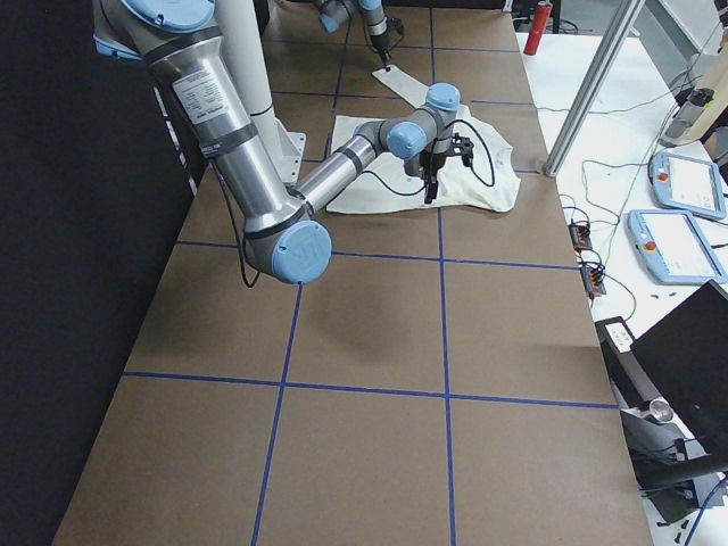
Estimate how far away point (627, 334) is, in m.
1.139
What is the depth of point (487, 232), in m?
1.301
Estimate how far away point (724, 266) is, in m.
1.331
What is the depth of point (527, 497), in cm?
88.3
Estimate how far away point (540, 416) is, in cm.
97.8
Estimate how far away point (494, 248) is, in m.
1.263
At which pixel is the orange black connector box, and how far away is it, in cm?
(579, 233), 138.1 cm
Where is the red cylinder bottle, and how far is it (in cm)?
(540, 17), 195.1 cm
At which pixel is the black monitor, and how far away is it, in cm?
(686, 353), 86.2 cm
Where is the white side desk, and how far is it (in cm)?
(602, 167), 161.9 cm
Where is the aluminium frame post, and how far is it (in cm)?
(619, 27), 103.5 cm
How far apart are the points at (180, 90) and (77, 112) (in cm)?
43.1
